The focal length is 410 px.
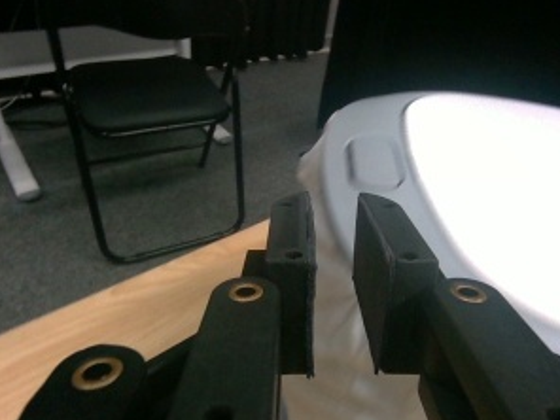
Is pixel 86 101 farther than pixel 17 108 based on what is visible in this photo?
No

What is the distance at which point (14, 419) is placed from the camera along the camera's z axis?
307mm

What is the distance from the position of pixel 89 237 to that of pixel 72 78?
451mm

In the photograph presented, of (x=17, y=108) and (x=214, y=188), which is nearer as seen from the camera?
(x=214, y=188)

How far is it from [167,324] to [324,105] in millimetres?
1338

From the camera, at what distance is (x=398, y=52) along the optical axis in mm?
1382

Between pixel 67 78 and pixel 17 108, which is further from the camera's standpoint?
pixel 17 108

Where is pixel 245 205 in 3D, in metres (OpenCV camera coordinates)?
(-0.107, -0.014, 1.281)

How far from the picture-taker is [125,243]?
1229mm

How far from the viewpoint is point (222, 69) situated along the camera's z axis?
2218mm

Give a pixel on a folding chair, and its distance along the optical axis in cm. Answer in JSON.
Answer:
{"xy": [144, 103], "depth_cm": 102.9}

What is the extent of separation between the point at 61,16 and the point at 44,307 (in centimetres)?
68.7

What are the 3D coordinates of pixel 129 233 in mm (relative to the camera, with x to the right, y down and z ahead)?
(-456, 73, 1260)

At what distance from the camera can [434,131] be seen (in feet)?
0.64

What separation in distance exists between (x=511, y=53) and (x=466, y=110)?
43.11 inches

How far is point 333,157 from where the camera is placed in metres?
0.18

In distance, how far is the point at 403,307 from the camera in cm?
7.5

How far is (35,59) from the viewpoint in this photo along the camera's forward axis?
1443 mm
